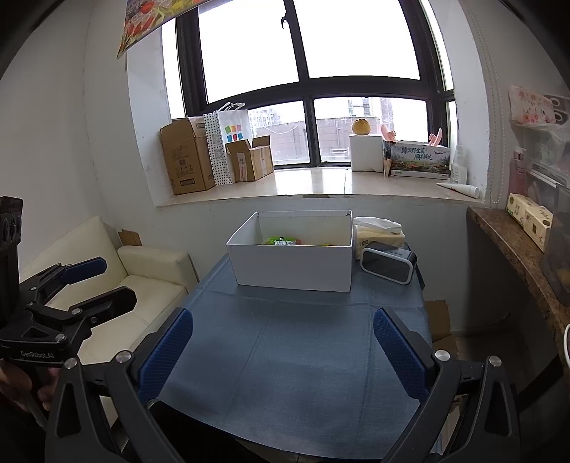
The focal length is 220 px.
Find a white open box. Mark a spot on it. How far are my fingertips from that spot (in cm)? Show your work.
Where the fingertips would meet: pixel (283, 306), depth ≈ 12.9 cm
White open box: pixel (291, 266), depth ≈ 47.5 cm
Forward = object depth - fingertip depth = 47.5 - 12.9 = 34.6 cm
Right of the fingertips ≈ 2.2 cm
Down from the fingertips ≈ 0.7 cm
Distance = sqrt(forward^2 + right^2 + down^2) = sqrt(34.6^2 + 2.2^2 + 0.7^2) = 34.7 cm
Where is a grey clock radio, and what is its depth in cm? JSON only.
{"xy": [387, 261], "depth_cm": 46.3}
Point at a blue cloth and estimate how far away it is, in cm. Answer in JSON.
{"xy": [295, 341], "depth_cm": 37.7}
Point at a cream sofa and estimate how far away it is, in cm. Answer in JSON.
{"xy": [142, 271], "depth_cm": 112.0}
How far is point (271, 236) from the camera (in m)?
0.686
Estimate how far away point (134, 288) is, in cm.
100.5
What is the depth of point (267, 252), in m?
0.475
